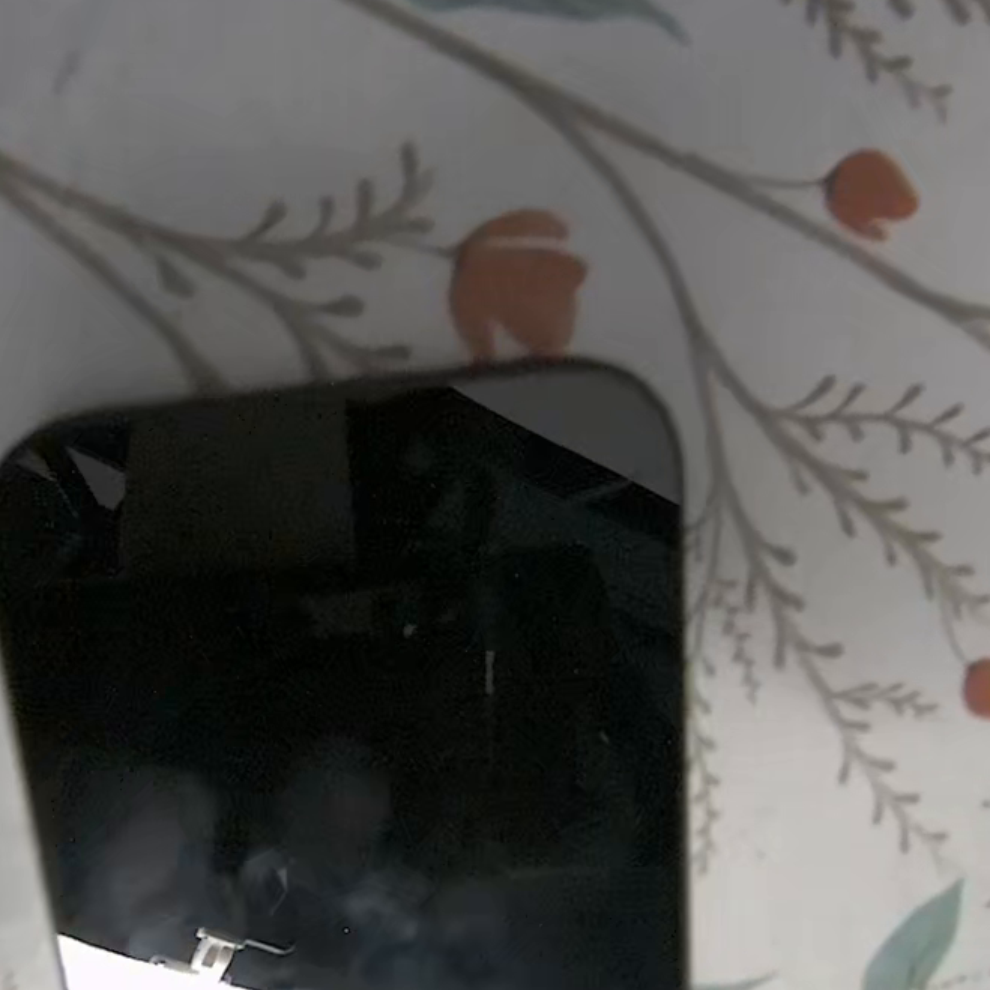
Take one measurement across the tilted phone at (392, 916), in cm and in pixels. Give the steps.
Physical span ≈ 7.3 cm
Opposite edges: (53, 920), (684, 914)
Span in pixels = sqrt((684 - 53)^2 + (920 - 914)^2) = 631 px
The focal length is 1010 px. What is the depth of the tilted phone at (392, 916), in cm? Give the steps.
Distance = focal length * physical span / span in pixels = 1010 * 7.3 / 631 = 11.7 cm
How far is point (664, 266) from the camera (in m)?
0.111
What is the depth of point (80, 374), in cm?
10.3
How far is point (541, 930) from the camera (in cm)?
12.0
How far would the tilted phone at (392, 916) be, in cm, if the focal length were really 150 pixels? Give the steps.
Distance = focal length * physical span / span in pixels = 150 * 7.3 / 631 = 1.7 cm
